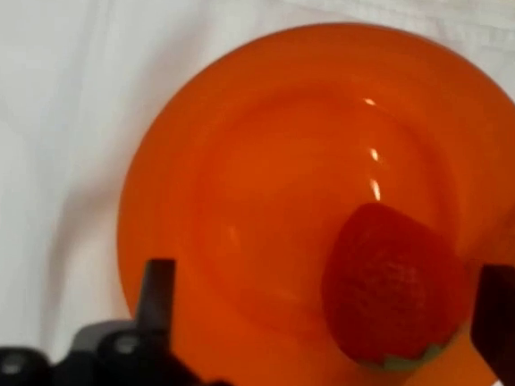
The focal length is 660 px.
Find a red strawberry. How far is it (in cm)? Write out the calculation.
Location: (396, 288)
Edges: (359, 361), (426, 226)
Size in the image = sqrt((426 - 359)^2 + (361 - 226)^2) = 151 px
True size: about 4.3 cm
Depth = focal length * true size / size in the image = 660 * 4.3 / 151 = 18.8 cm
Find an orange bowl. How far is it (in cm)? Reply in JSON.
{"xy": [341, 115], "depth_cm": 19.2}
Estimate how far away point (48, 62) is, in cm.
22.1
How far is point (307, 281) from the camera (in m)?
0.20
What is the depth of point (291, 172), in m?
0.20
